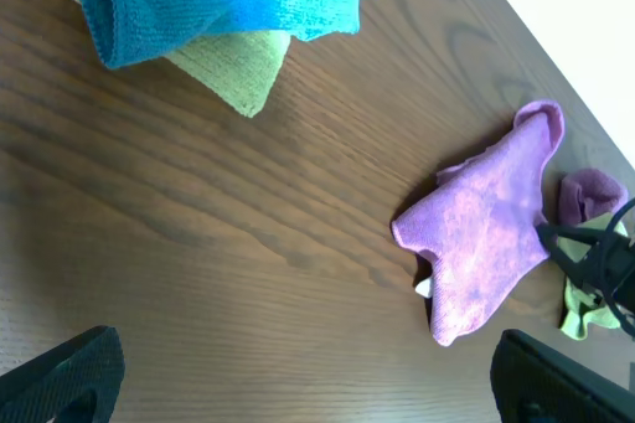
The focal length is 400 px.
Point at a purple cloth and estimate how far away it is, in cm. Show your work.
Location: (593, 194)
Opposite edges: (581, 170), (596, 216)
Apparent size = √((596 − 581)² + (216 − 170)²) = 48 px
Physical size ≈ 6.7 cm
Depth = focal length × physical size / apparent size = 400 × 6.7 / 48 = 55.8 cm
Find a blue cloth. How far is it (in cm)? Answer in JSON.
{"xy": [146, 16], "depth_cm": 14.5}
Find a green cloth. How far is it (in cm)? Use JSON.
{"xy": [588, 314], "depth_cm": 59.0}
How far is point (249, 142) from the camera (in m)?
0.244
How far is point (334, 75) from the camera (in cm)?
28.8
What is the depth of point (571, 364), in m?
0.074
